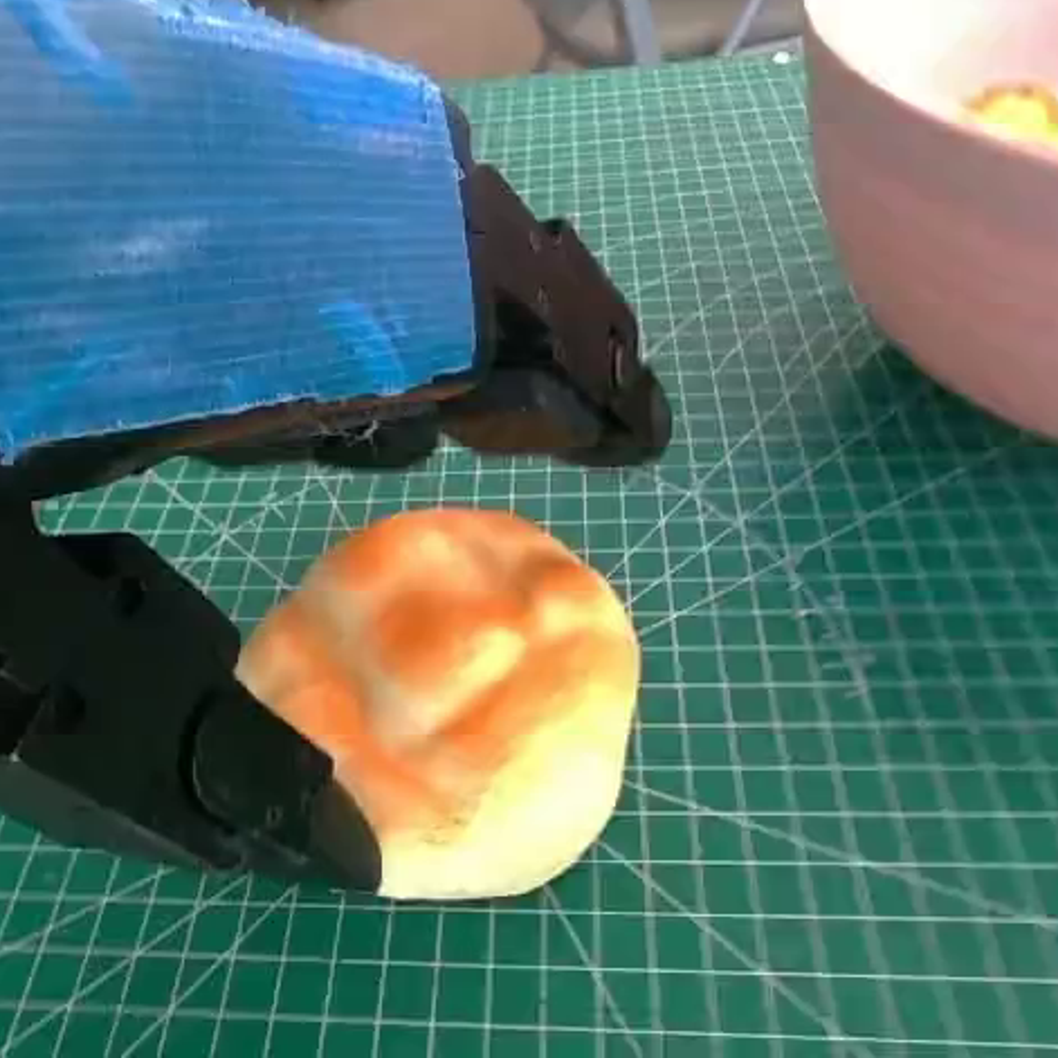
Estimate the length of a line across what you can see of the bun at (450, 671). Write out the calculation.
Real span ≈ 7.2 cm
Opposite edges: (357, 531), (576, 860)
Span in pixels = sqrt((576 - 357)^2 + (860 - 531)^2) = 395 px
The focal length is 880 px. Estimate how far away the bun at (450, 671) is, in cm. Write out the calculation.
Depth = focal length * real span / span in pixels = 880 * 7.2 / 395 = 16.0 cm
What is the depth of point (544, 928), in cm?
16.1
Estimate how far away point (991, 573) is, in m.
0.202
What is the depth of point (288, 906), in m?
0.169
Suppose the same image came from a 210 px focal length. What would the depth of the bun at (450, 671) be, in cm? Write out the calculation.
Depth = focal length * real span / span in pixels = 210 * 7.2 / 395 = 3.8 cm
